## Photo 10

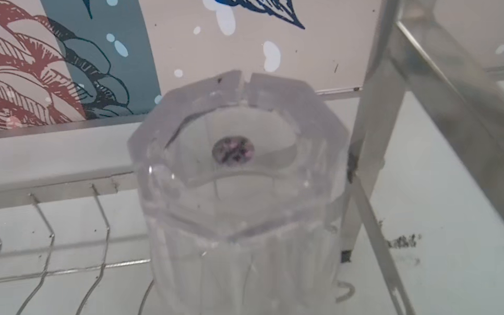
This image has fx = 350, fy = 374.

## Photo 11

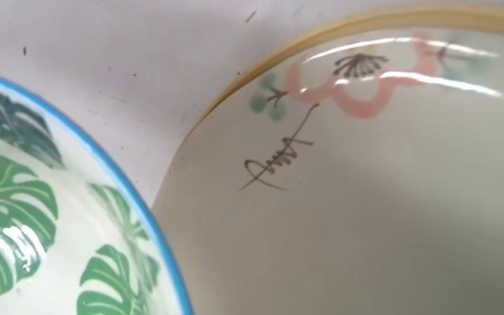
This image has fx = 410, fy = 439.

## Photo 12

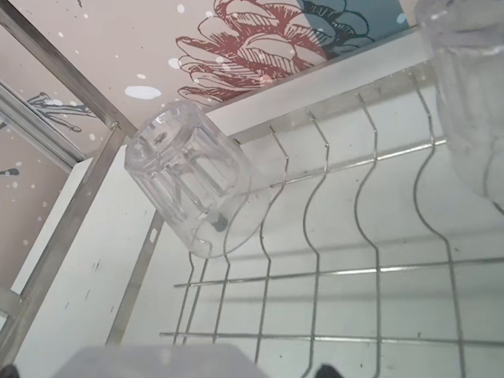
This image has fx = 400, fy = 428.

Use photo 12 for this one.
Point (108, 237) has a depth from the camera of 51.7cm.
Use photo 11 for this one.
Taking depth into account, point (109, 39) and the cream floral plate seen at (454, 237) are 25.9cm apart.
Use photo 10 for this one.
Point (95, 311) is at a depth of 20.9cm.
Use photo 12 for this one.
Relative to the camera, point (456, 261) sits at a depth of 27.2cm.
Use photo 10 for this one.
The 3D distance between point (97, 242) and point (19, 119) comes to 20.9cm.
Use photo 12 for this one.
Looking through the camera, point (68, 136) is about 73.5cm away.
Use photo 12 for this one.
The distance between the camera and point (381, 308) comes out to 27.9cm.
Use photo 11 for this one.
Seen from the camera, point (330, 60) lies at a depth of 19.4cm.
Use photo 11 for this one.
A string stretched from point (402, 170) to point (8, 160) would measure 14.7cm.
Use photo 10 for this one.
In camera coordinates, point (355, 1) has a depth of 33.7cm.
